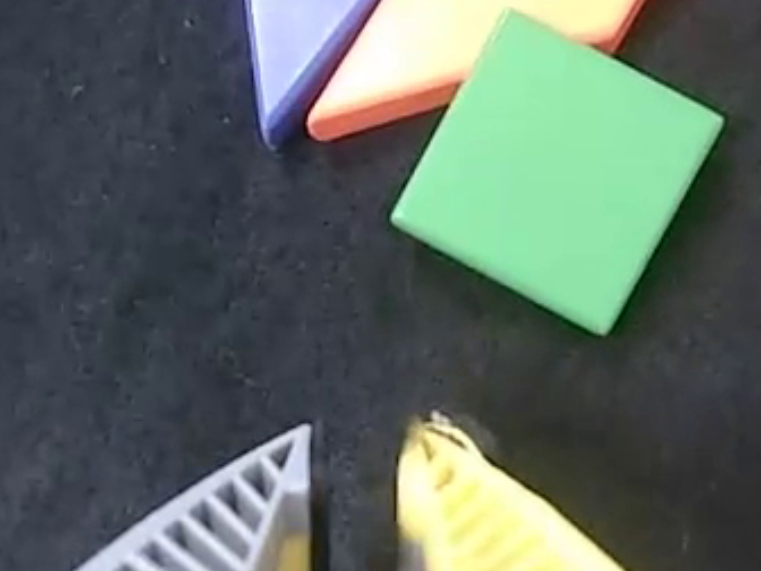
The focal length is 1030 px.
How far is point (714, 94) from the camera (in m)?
0.16
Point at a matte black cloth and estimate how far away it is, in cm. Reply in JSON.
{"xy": [1, 270], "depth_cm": 16.4}
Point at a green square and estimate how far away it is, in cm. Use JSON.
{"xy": [556, 173], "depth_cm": 14.4}
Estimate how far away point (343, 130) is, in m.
0.16
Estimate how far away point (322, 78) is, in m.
0.16
